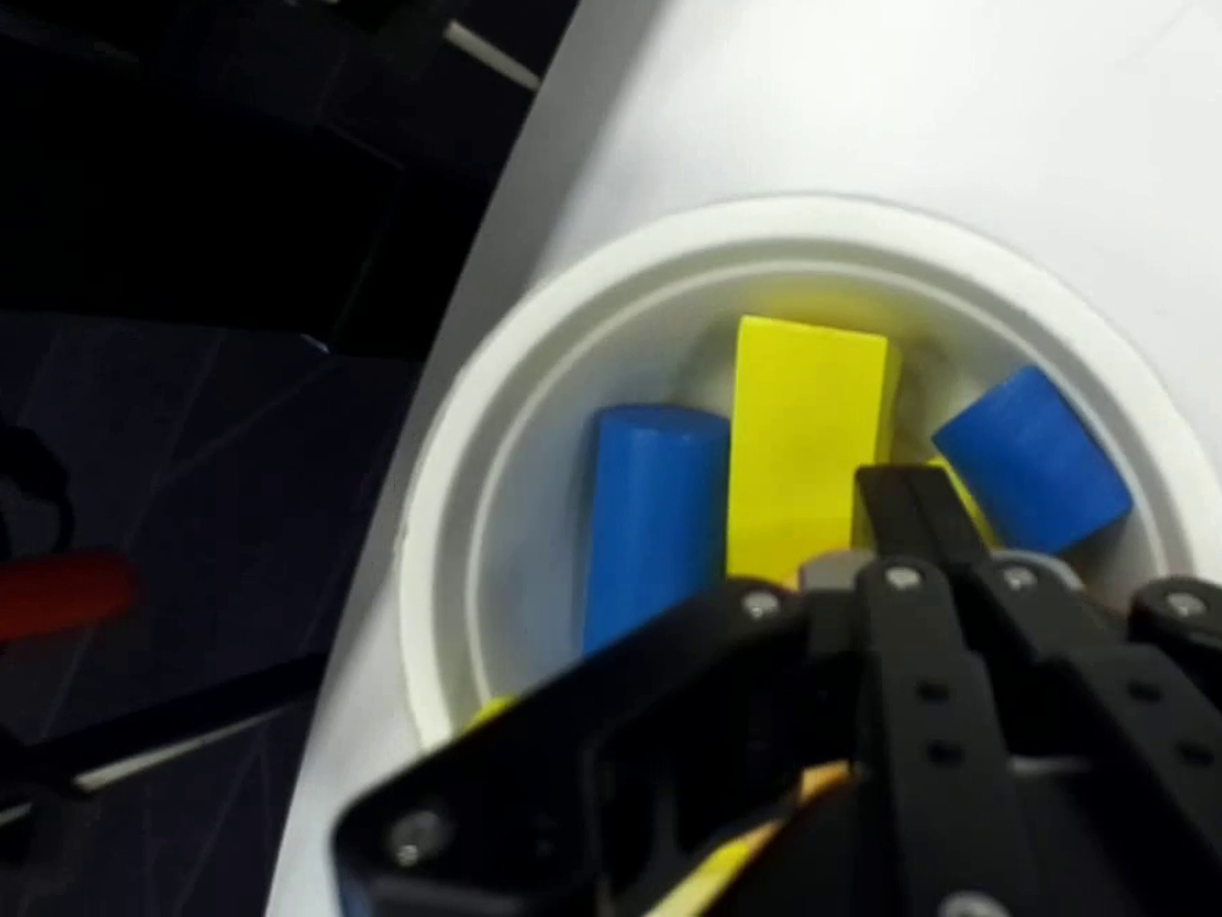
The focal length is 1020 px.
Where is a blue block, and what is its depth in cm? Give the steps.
Location: (1038, 458)
Endpoints: (984, 394), (1083, 543)
Size in pixels = sqrt((1083 - 984)^2 + (543 - 394)^2) = 179 px
True size: about 3.1 cm
Depth = focal length * true size / size in pixels = 1020 * 3.1 / 179 = 17.7 cm
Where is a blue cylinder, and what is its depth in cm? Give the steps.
Location: (656, 515)
Endpoints: (585, 529), (724, 533)
Size in pixels = sqrt((724 - 585)^2 + (533 - 529)^2) = 139 px
True size: about 2.9 cm
Depth = focal length * true size / size in pixels = 1020 * 2.9 / 139 = 21.3 cm
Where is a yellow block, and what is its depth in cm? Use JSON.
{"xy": [803, 432], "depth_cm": 19.1}
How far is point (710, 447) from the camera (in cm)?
19.8
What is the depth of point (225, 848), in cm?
118.4
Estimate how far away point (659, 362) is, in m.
0.214
